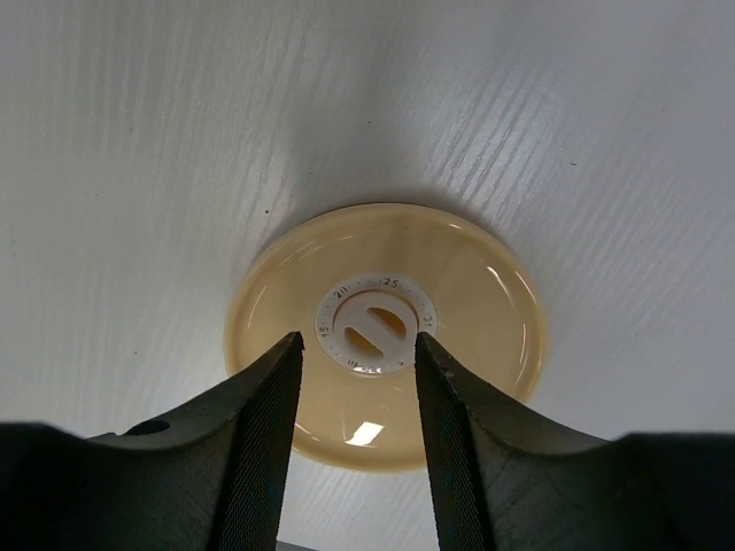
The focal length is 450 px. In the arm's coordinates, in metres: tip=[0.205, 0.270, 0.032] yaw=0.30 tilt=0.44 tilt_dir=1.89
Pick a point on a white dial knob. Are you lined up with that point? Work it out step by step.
White dial knob: at (373, 325)
Spot straight below the gripper: (356, 326)
Offset right in the image ≈ 0.007 m
Offset up in the image ≈ 0.001 m
Image right, in the arm's axes = (cos(yaw), sin(yaw)) = (cos(0.30), sin(0.30)) = (0.955, 0.296)
Image up, in the arm's axes = (-sin(yaw), cos(yaw)) = (-0.296, 0.955)
Move = offset right * image right + offset up * image up = 0.007 * (0.955, 0.296) + 0.001 * (-0.296, 0.955) = (0.006, 0.003) m
Goal = tip + move = (0.205, 0.270) + (0.006, 0.003) = (0.211, 0.273) m
Distance to move = sqrt(0.006^2 + 0.003^2) = 0.007 m
Lined up (within 0.02 m)? 0.007 < 0.02, so yes
